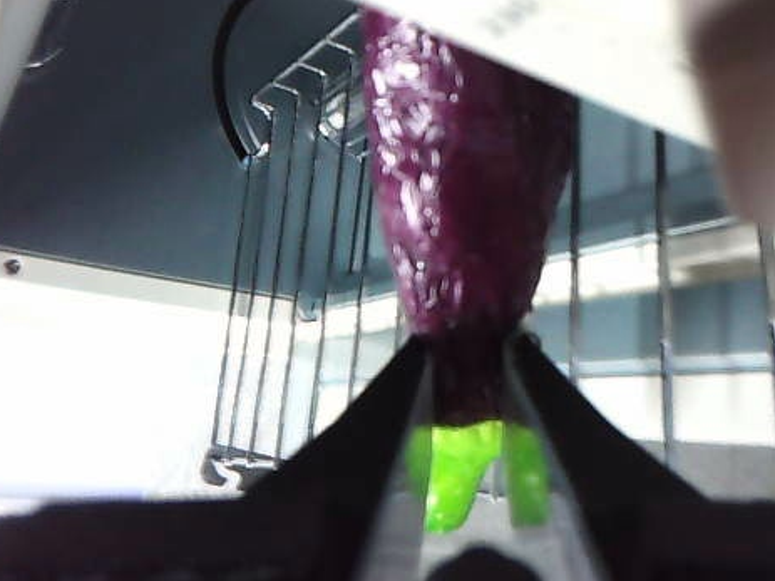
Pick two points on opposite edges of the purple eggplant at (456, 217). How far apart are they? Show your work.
Actual size ~ 2.7 cm
Edge pixels: (380, 217), (553, 217)
Size in pixels = 553 - 380 = 173 px
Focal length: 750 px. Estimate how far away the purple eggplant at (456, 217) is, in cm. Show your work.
Distance = focal length * actual size / size in pixels = 750 * 2.7 / 173 = 11.7 cm
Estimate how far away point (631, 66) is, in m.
0.07
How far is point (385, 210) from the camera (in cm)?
11.7
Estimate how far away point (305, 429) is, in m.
0.34
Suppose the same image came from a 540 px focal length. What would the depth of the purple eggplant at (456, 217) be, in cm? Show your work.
Distance = focal length * actual size / size in pixels = 540 * 2.7 / 173 = 8.4 cm
